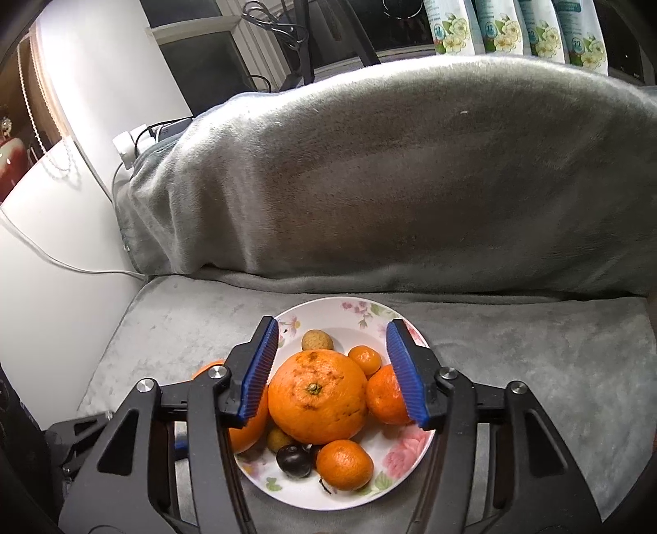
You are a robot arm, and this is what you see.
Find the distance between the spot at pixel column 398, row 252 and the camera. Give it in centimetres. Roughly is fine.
around 21 centimetres
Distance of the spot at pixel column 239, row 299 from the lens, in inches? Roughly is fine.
around 13 inches
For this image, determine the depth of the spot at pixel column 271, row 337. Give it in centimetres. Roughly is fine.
around 10 centimetres
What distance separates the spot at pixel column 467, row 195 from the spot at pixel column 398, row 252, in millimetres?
around 81 millimetres
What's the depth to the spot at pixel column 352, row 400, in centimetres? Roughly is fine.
around 14 centimetres
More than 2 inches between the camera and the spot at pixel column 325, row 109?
yes
